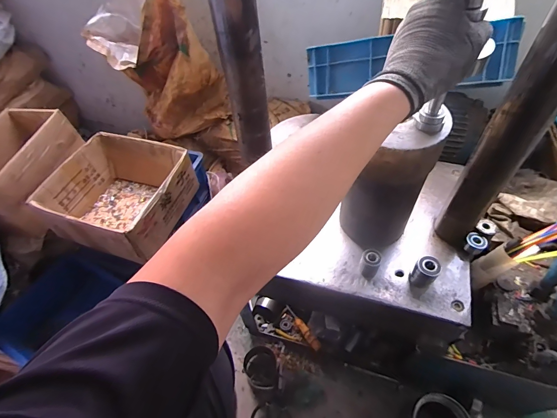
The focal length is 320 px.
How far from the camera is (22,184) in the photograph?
2.715ft

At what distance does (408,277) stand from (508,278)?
241 millimetres

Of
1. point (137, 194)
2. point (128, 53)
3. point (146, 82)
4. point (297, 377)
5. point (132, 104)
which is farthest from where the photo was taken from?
point (132, 104)

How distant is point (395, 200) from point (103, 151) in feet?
2.727

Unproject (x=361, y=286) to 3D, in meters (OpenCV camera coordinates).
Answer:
(0.151, 0.141, 0.583)

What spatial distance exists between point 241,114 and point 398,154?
0.265 m

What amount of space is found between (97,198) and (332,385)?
854 millimetres

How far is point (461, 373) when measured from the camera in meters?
0.795

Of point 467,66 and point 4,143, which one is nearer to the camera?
point 467,66

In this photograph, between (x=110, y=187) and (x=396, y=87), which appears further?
(x=110, y=187)

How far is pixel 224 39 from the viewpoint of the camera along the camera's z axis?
0.450 m

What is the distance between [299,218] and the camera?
26.4 centimetres

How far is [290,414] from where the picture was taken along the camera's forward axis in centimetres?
83.9

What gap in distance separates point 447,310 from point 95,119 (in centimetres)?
169.5

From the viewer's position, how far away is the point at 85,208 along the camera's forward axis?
918 millimetres

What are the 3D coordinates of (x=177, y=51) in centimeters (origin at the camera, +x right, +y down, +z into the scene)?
(-32.5, -50.7, 103.6)

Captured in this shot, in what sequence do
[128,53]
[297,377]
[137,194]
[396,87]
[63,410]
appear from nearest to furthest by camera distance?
[63,410]
[396,87]
[297,377]
[137,194]
[128,53]

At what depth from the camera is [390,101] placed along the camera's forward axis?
0.302 m

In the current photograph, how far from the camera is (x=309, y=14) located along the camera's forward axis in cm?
98.7

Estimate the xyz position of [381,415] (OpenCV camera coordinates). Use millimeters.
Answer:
(272, 541, 845)

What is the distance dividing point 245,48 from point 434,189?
1.655 feet

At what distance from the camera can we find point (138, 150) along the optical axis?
912mm

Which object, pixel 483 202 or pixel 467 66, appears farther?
pixel 483 202
